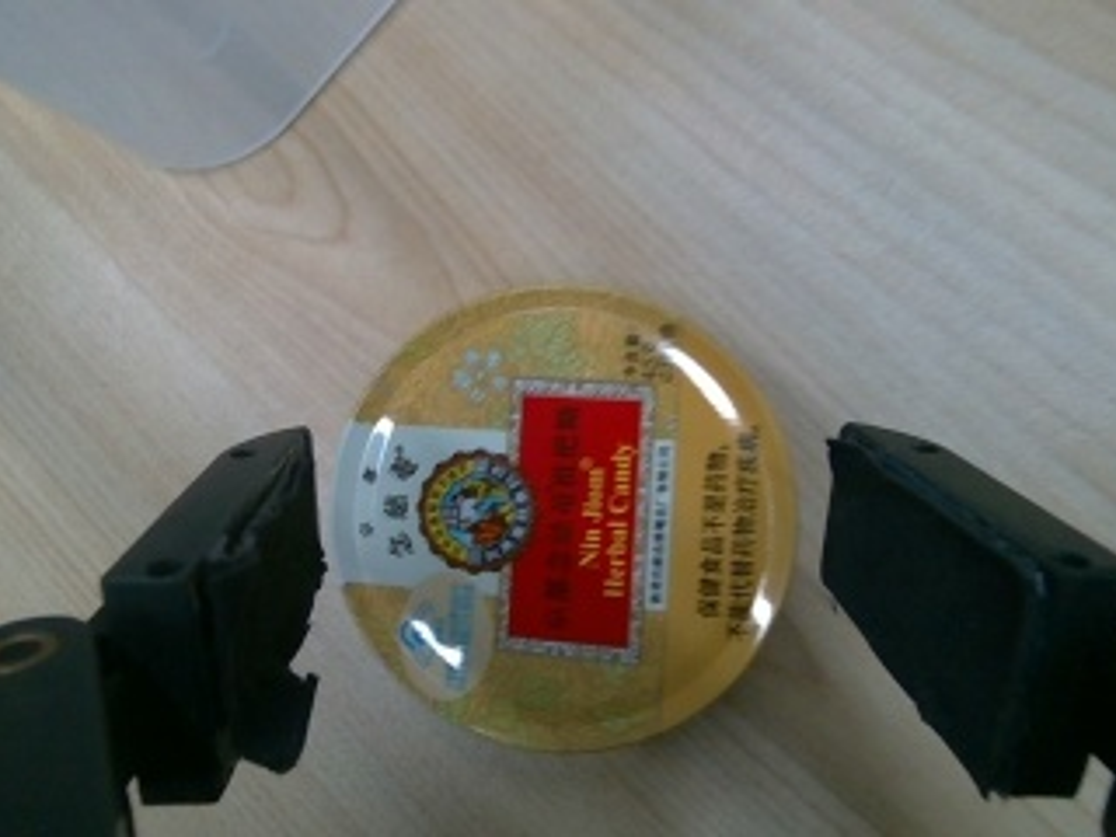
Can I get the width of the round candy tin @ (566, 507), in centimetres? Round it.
approximately 7 cm

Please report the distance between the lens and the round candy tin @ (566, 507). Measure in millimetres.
approximately 112 mm

